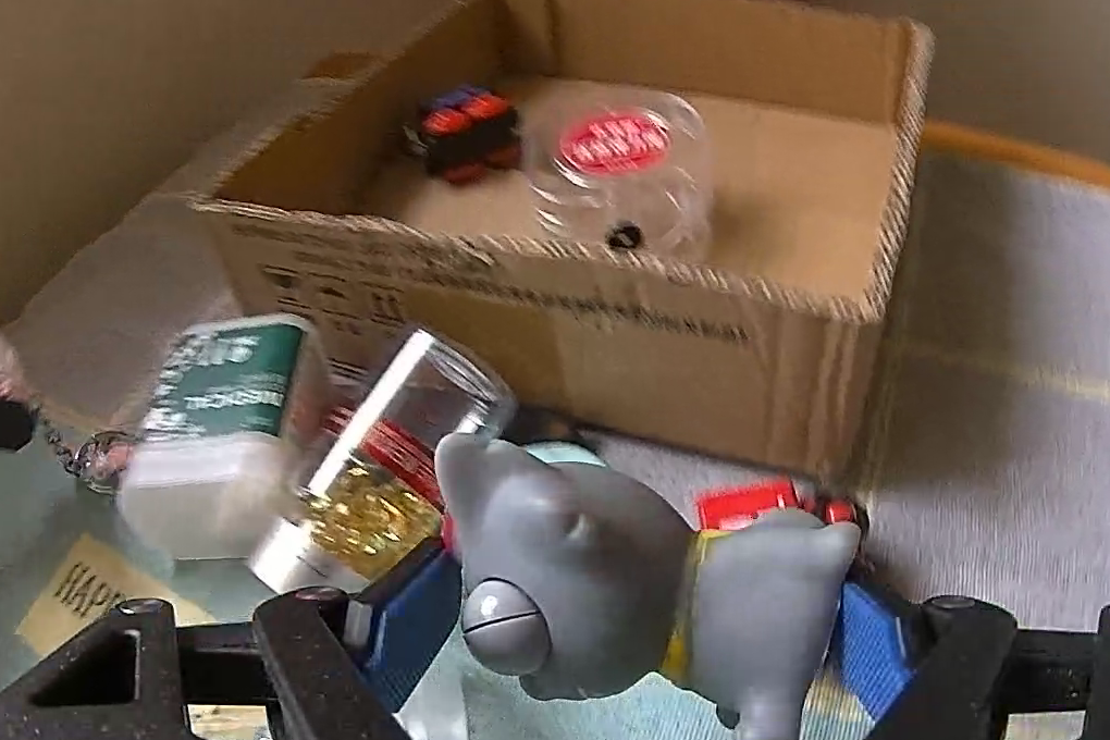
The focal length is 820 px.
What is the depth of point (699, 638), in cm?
12.3
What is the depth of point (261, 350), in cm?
26.8
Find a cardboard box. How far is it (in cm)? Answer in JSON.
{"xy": [748, 354], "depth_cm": 23.5}
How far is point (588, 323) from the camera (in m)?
0.249
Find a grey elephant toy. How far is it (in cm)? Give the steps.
Pixel: (596, 589)
Edges: (456, 552), (826, 648)
Apparent span = sqrt((826 - 456)^2 + (648 - 552)^2) = 382 px
Real span ≈ 5.9 cm
Depth = focal length * real span / apparent span = 820 * 5.9 / 382 = 12.7 cm
